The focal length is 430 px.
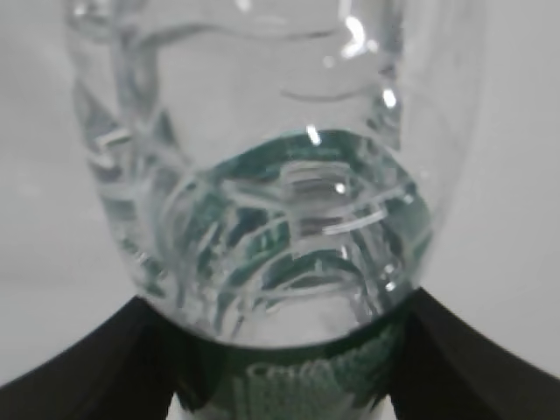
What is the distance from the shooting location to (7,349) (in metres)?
0.23

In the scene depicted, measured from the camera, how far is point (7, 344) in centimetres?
23.2

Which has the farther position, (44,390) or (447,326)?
(447,326)

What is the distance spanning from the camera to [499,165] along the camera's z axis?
1.113 ft

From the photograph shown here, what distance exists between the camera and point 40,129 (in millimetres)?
210

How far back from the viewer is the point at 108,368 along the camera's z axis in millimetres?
71

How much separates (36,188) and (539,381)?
223 mm

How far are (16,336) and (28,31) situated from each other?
158 mm

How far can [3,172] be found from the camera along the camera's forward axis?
0.669 ft

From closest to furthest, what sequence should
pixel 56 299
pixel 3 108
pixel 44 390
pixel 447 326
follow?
pixel 44 390 → pixel 447 326 → pixel 3 108 → pixel 56 299

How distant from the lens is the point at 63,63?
0.688 feet

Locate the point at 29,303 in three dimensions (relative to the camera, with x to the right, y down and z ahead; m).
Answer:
(-0.137, 0.059, 0.234)

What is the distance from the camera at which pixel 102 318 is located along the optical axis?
0.27 m

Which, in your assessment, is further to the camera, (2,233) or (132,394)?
(2,233)

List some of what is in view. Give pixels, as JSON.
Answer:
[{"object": "bottle", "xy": [272, 201]}]

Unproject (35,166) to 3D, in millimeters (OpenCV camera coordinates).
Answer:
(-122, -14, 214)

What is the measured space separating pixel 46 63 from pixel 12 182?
5.9 cm
